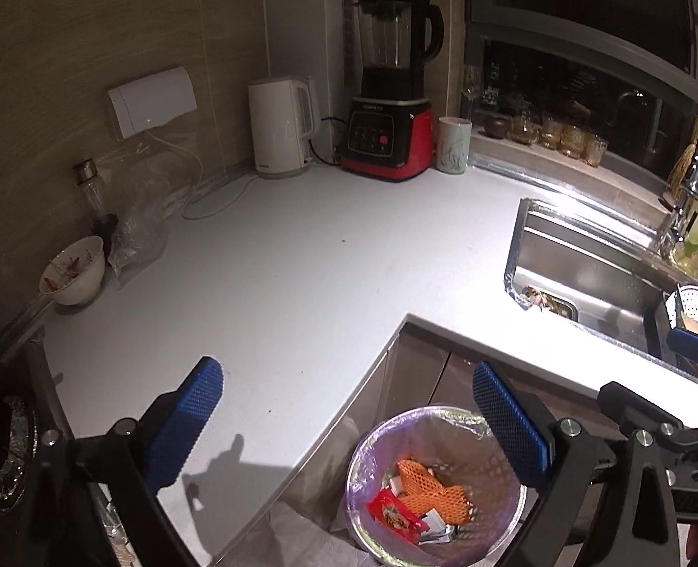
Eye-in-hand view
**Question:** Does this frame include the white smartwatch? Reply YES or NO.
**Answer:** NO.

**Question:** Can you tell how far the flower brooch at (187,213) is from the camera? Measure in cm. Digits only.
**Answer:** Not visible.

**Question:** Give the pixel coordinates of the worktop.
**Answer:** (302,273)

